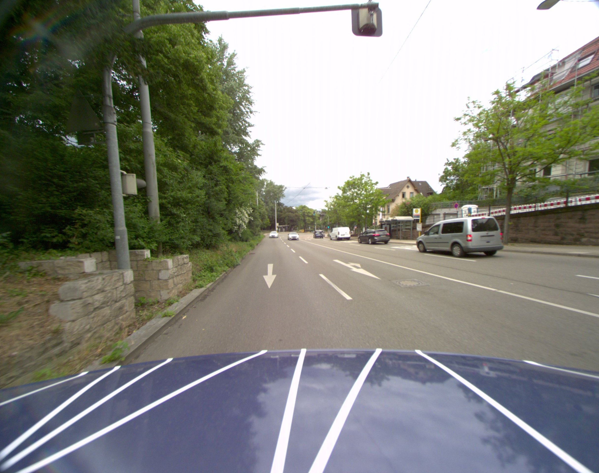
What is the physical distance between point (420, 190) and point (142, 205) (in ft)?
201

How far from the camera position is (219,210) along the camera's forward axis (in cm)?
1087

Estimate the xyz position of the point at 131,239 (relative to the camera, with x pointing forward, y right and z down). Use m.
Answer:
(5.46, -4.04, 0.08)

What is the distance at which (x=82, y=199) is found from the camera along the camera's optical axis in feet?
15.7

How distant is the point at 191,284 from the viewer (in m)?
6.68

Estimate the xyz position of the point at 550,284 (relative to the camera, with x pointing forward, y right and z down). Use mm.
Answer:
(5663, 6571, 1245)

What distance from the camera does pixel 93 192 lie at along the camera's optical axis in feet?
16.0

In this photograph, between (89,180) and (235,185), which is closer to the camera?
(89,180)

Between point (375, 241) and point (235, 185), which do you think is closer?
point (235, 185)

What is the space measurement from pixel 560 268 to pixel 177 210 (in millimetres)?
12846

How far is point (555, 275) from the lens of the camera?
6.48m

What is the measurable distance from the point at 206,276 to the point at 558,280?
34.1ft

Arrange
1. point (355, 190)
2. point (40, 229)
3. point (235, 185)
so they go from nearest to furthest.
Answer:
point (40, 229)
point (235, 185)
point (355, 190)

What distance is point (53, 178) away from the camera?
4.43m

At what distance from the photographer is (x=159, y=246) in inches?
239

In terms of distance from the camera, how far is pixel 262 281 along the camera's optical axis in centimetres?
796

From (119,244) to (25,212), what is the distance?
5.48ft

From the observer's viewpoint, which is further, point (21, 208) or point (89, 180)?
point (89, 180)

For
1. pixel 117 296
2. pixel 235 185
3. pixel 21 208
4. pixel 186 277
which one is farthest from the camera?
pixel 235 185

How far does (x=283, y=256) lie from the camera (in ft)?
50.6

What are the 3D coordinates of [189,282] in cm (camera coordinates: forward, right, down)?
(661, -322, 136)

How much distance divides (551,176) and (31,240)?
34529 mm

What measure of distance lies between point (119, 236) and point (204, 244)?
589cm
